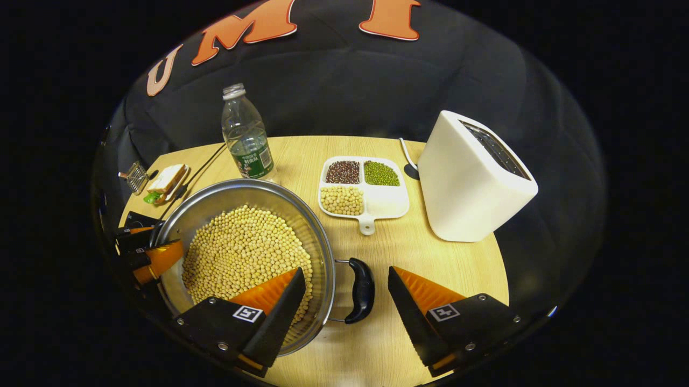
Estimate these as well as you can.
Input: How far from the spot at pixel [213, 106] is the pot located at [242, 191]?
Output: approx 46.5 cm
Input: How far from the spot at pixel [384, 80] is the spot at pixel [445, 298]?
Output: approx 58.1 cm
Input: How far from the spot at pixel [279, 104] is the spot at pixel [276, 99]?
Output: approx 2.2 cm
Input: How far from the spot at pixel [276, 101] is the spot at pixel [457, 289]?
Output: approx 69.3 cm
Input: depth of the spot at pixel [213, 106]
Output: Looks like 36.2 cm.
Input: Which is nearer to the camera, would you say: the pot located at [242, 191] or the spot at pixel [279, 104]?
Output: The closer one is the pot located at [242, 191].
